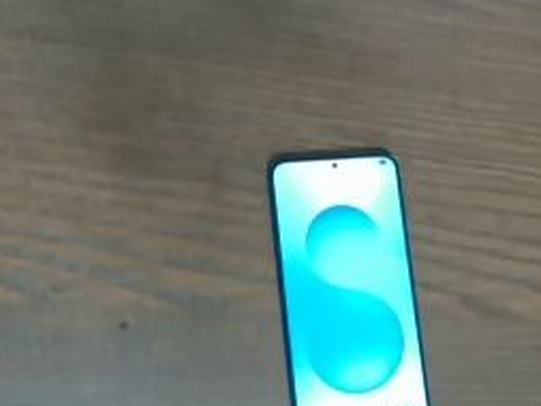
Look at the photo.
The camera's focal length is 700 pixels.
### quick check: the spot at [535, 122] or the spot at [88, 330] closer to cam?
the spot at [88, 330]

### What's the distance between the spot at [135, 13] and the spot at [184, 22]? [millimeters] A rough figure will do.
around 28 mm

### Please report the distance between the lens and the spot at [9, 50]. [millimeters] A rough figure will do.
around 375 mm

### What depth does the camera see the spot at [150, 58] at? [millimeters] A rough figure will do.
around 389 mm

